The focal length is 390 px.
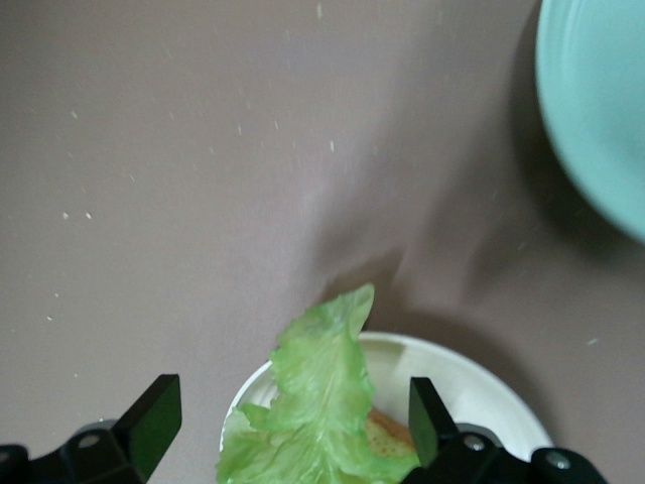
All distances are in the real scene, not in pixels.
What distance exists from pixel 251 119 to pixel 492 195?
14.0cm

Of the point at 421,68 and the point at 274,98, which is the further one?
the point at 274,98

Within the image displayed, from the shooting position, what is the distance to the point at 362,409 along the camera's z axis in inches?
7.51

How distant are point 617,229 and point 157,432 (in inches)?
8.74

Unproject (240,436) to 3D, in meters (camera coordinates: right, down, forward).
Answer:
(-0.047, 0.107, 0.215)

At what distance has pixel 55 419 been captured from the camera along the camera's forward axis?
316 mm

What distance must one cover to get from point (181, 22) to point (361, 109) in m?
0.116

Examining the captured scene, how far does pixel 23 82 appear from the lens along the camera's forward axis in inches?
10.04

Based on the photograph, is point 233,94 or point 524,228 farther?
point 233,94

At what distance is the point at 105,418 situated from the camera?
0.988 ft

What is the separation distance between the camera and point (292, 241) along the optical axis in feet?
0.772

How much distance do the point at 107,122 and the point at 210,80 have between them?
0.077 metres

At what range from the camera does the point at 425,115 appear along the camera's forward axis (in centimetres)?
20.3

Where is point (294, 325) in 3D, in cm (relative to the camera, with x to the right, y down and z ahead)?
(-1.6, 4.4, 21.1)

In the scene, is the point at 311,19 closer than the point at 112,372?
Yes

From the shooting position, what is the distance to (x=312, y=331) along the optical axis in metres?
0.207

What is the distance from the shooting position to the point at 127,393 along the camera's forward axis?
0.958ft

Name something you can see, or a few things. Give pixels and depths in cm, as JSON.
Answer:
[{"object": "mint plate", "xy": [600, 102], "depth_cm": 17.4}, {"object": "lettuce", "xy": [317, 413], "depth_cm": 20.8}]
